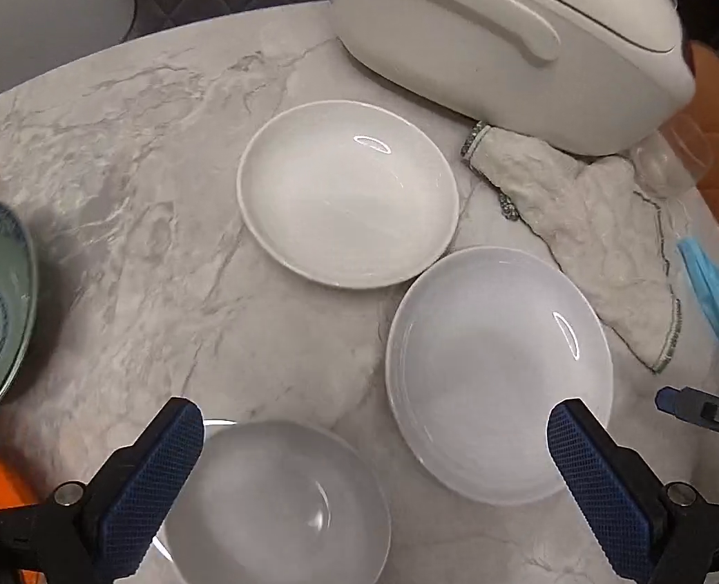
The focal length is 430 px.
Camera distance of the marble table seen at (148, 172)? In cm, please. Roughly is fine. Answer: 28 cm
Say how far the blue face mask seen at (717, 296) is from the white deep plate seen at (500, 372). In cm, please. Roughly is fine. Answer: 32 cm
Which of the white bowl seen at (272, 517) and the white deep plate seen at (500, 372) is the camera farther from? Answer: the white deep plate
Is it the case that the blue face mask seen at (717, 296) is closer to the camera than the smaller white plate seen at (348, 193)? Answer: no
